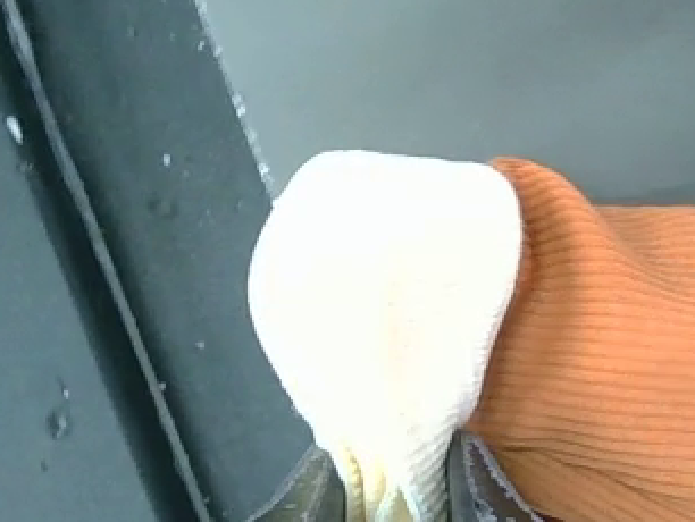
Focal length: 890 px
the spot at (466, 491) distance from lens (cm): 11
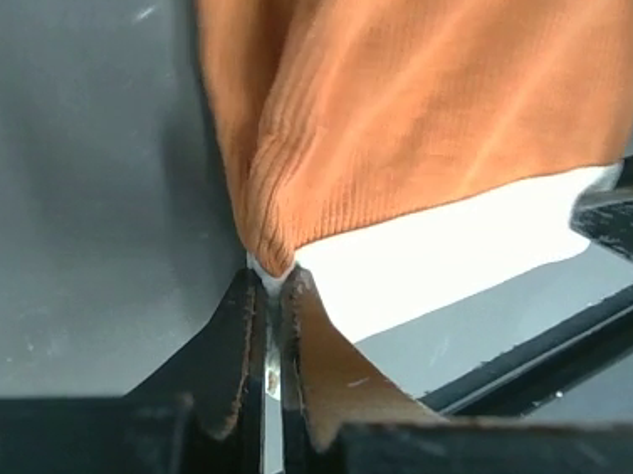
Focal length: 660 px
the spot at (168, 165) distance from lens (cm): 14
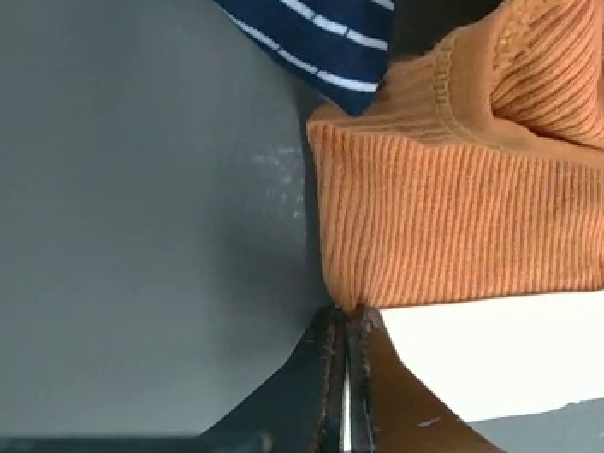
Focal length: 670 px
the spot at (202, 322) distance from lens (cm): 14
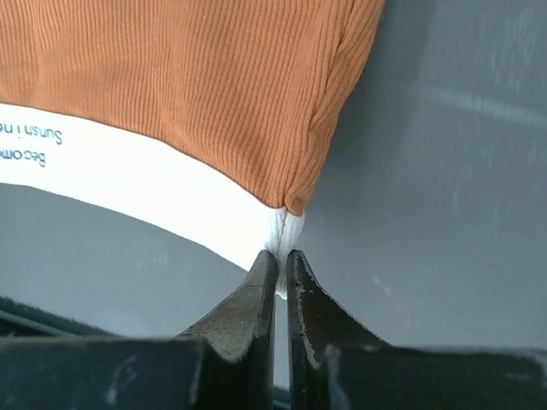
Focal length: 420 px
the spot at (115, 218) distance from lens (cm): 22
